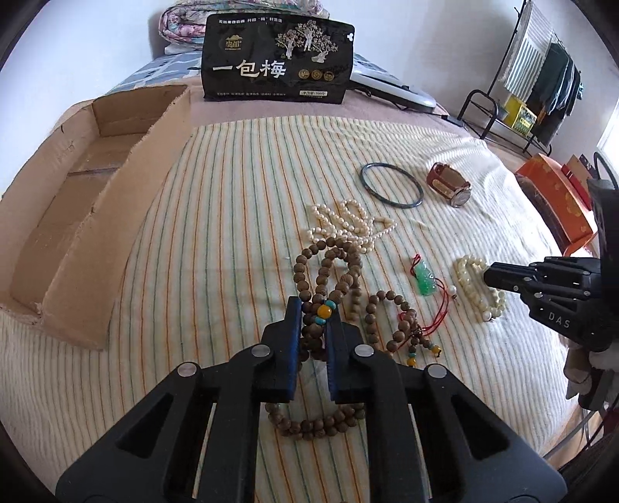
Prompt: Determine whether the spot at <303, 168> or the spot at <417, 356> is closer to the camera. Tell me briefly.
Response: The spot at <417, 356>, by the look of it.

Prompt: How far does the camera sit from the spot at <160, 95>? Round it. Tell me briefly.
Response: Around 0.19 metres.

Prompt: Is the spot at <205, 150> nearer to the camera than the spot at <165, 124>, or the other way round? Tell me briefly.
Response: The spot at <165, 124> is the nearer one.

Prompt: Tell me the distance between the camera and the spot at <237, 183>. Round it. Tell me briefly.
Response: 0.19 metres from the camera.

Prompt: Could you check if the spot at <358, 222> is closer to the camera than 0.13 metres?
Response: Nope.

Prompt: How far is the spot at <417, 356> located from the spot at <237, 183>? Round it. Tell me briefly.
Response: Looks like 0.19 metres.

